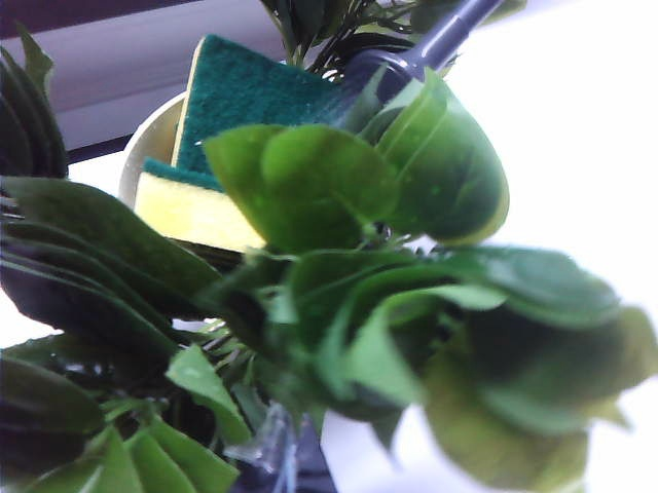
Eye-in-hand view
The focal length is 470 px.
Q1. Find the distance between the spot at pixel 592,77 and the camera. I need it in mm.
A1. Roughly 489 mm.

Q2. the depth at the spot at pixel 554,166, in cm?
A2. About 43.4 cm from the camera.

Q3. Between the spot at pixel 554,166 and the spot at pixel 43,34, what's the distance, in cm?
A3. Just about 50.8 cm.

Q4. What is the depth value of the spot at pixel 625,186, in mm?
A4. I'd estimate 428 mm.

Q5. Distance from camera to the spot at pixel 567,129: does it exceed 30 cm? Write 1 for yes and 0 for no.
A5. 1

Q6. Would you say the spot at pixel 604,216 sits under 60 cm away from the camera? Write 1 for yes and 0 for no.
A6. 1

